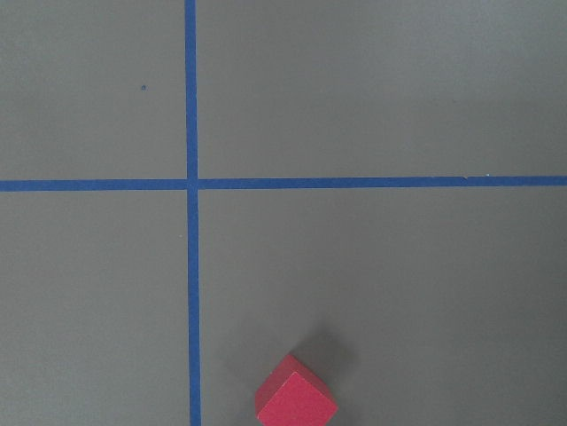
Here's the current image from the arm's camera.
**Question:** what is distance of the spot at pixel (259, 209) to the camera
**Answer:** 39.0 centimetres

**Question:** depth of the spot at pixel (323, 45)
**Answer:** 39.6 centimetres

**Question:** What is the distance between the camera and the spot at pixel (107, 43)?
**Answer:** 38.0 centimetres

